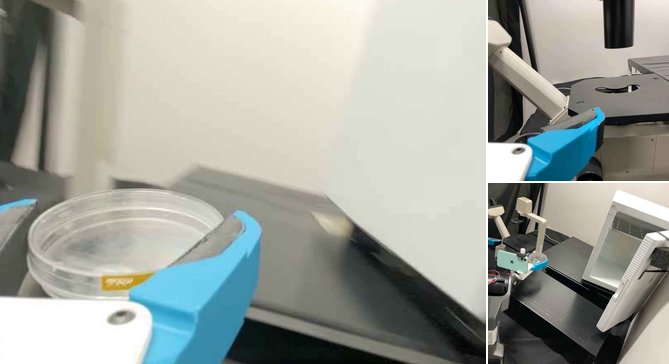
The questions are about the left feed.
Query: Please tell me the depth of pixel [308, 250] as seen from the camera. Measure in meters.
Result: Close to 0.468 m.
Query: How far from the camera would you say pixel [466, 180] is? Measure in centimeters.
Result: The depth is 30.3 cm.
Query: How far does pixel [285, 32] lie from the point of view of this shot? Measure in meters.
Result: Maybe 0.936 m.
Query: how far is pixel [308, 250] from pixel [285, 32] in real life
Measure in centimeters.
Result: Estimated: 65.6 cm.
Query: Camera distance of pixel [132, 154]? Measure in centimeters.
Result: The camera is 104.7 cm from pixel [132, 154].
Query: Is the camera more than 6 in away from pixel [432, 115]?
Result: Yep.
